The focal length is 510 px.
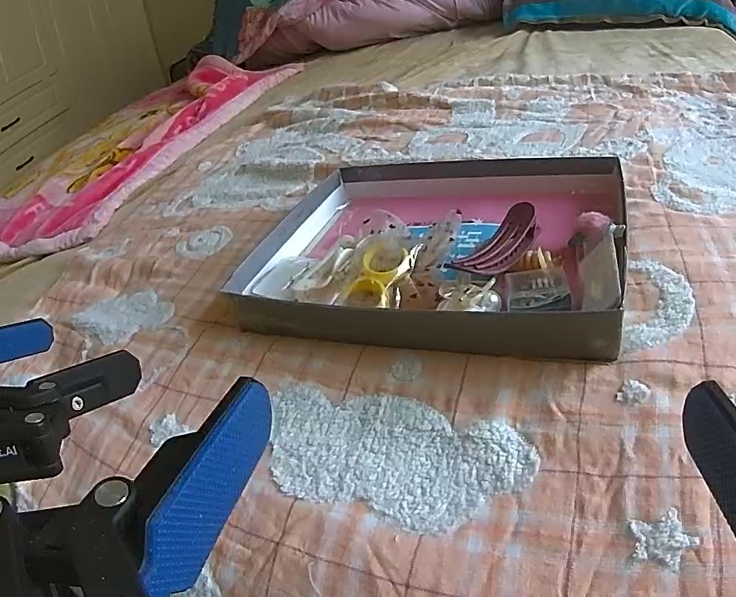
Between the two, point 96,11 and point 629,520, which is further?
point 96,11

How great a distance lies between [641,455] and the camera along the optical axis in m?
0.24

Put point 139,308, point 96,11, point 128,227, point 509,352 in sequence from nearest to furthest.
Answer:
point 509,352
point 139,308
point 128,227
point 96,11

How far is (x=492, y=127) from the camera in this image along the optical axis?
0.65 m

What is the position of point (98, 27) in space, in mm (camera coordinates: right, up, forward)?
(-1617, 1424, 2307)

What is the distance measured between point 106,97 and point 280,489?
289.4cm

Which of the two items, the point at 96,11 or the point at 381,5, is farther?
the point at 96,11

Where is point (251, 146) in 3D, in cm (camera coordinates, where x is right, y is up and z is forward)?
(-20.1, 24.5, 81.4)

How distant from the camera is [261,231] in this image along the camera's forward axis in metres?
0.56

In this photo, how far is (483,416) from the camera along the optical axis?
29.8 centimetres

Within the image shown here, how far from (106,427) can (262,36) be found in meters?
1.31

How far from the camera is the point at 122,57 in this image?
8.296ft

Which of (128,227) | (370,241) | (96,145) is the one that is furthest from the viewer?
(96,145)

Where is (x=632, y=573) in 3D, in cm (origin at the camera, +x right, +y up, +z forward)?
(11.6, -13.6, 19.4)

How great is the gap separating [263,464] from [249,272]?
0.601ft

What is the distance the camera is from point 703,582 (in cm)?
17.4

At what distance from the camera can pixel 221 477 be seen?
9.9cm

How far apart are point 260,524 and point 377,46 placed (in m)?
1.41

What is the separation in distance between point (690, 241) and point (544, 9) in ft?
3.30

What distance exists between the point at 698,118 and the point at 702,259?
0.34m

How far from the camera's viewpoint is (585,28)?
1068 millimetres

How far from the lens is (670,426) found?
24.4 centimetres
